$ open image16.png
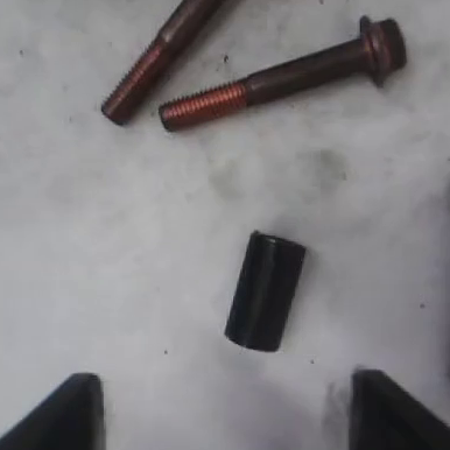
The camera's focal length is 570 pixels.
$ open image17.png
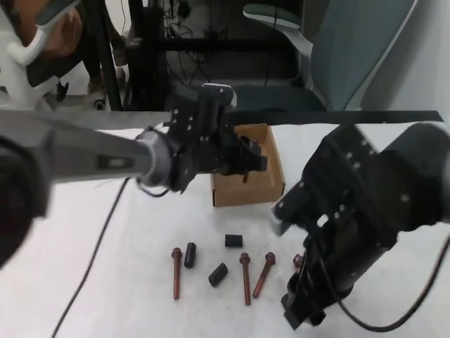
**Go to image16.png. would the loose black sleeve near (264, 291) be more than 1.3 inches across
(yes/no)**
No.

